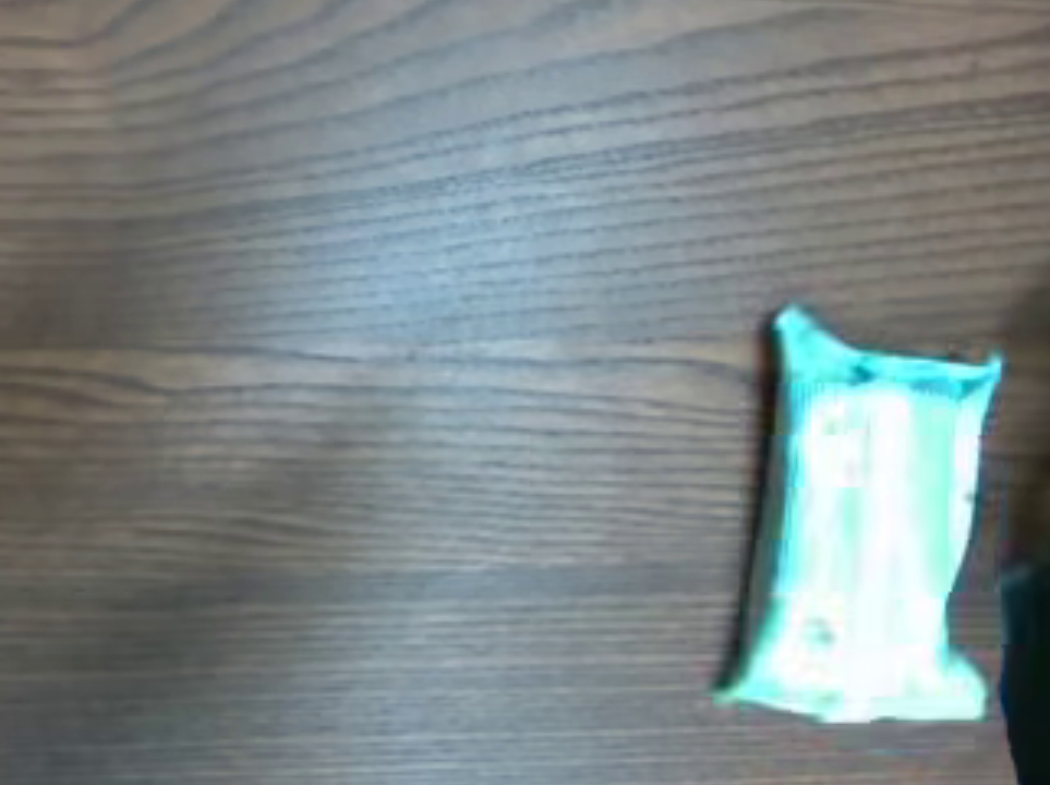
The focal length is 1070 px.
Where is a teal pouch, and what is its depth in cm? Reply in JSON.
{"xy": [852, 659], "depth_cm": 34.9}
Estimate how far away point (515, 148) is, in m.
0.354
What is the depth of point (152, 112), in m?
0.338
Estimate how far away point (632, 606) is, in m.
0.346
